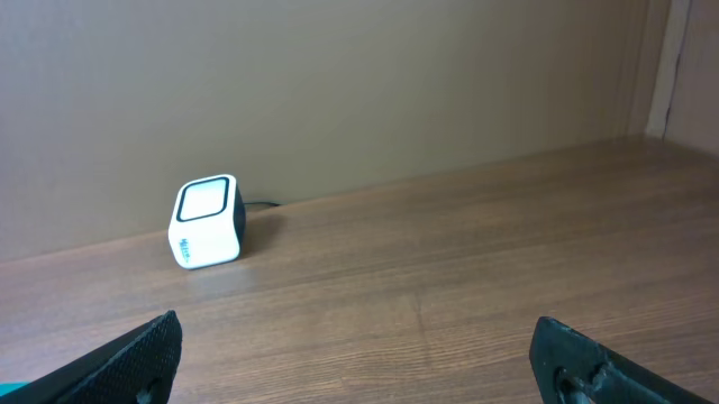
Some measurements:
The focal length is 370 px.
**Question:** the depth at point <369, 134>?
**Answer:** 59.7 cm.

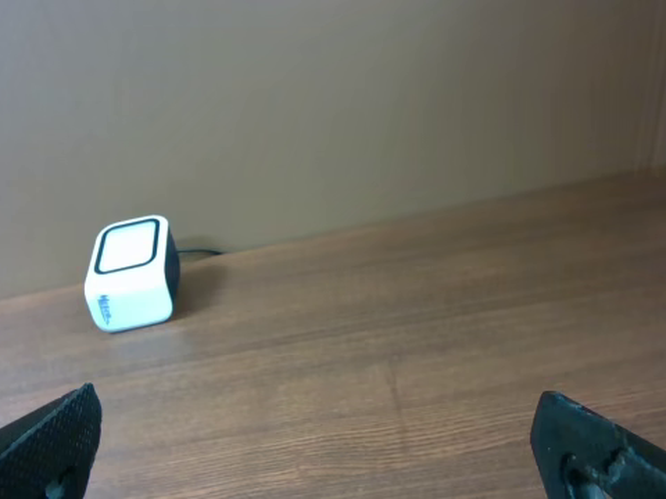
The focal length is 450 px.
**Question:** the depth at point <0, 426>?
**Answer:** 38.1 cm.

